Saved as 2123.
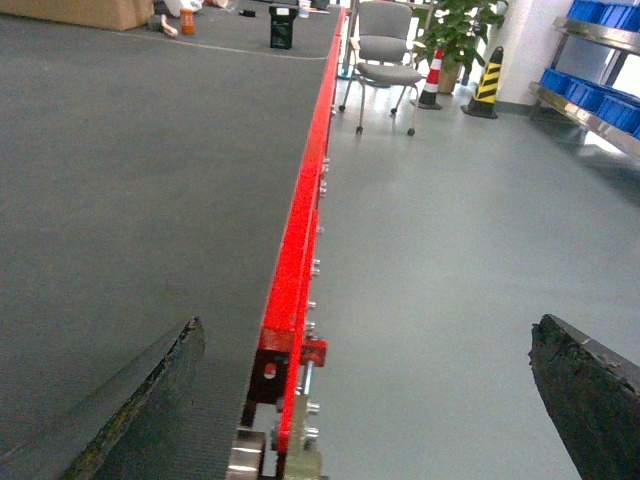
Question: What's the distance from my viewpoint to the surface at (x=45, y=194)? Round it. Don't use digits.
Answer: Fifty-one centimetres.

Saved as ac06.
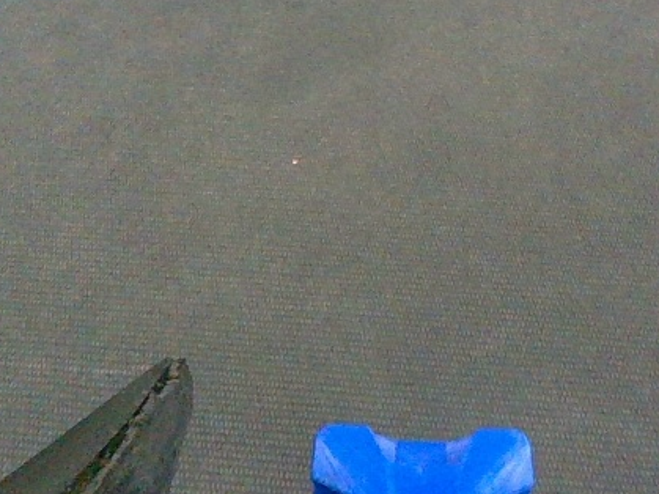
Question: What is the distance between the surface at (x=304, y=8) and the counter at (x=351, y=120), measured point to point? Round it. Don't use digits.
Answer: Nine centimetres.

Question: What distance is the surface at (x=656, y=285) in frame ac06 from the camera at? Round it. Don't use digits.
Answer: Twenty-three centimetres.

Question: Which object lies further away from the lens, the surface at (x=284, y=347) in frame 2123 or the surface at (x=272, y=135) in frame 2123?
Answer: The surface at (x=272, y=135) in frame 2123.

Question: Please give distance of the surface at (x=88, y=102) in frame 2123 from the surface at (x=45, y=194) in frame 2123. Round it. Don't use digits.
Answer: Thirty-nine centimetres.

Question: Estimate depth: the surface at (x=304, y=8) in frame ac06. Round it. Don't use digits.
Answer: Thirty-four centimetres.

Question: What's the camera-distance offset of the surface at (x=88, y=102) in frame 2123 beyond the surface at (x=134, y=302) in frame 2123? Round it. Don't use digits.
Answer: Forty-three centimetres.

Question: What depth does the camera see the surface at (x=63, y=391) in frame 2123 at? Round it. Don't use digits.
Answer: Thirty centimetres.

